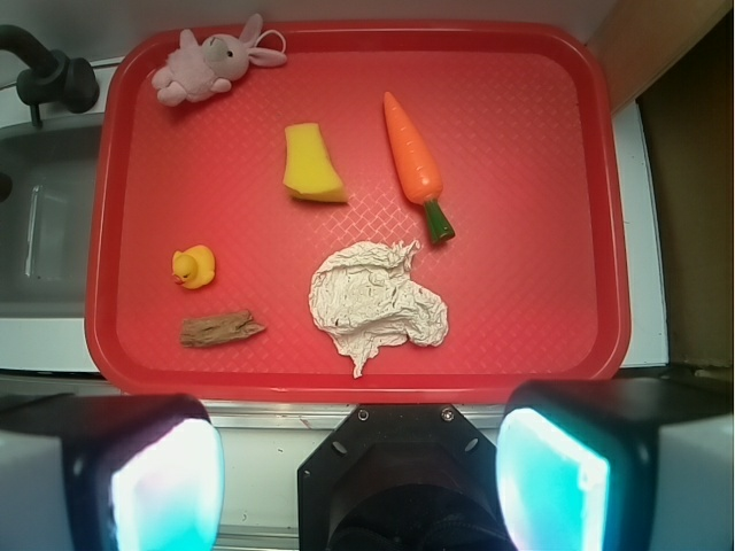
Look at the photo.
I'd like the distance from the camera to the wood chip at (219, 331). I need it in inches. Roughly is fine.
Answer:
about 11 in
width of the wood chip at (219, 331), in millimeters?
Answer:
about 22 mm
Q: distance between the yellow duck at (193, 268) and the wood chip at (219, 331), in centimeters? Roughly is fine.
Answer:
about 5 cm
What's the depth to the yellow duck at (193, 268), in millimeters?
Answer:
about 293 mm
